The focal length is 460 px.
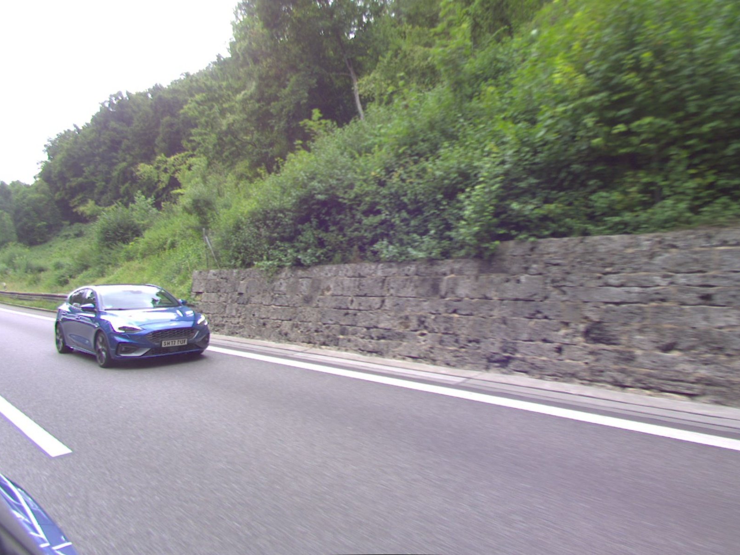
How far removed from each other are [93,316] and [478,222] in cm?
778

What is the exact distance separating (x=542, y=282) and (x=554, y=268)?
251mm

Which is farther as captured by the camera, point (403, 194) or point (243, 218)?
point (243, 218)

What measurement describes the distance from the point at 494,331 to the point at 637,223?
8.15 feet

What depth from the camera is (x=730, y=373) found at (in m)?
4.88

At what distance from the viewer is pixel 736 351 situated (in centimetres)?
486

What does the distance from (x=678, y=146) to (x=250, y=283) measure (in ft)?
31.4

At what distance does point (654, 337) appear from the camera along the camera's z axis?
214 inches

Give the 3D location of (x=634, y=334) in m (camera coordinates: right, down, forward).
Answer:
(3.26, 0.68, 5.54)

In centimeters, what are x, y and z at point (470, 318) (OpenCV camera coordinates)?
(160, 63, 725)

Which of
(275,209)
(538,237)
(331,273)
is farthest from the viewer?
(275,209)

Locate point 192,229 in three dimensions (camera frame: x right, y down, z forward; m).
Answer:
(-8.55, -2.24, 22.62)

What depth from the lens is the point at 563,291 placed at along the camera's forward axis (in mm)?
6390

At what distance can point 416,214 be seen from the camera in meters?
9.02

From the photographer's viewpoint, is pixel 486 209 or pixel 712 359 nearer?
pixel 712 359

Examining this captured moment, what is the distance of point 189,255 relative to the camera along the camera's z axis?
20.9 meters

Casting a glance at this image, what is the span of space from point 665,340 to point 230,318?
9.89 m

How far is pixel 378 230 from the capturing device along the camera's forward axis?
30.2ft

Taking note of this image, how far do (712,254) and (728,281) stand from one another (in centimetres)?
36

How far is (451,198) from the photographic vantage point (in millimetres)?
8577

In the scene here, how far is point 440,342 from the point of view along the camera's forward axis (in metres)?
7.54

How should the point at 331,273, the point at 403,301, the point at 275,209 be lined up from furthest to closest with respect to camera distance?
the point at 275,209, the point at 331,273, the point at 403,301
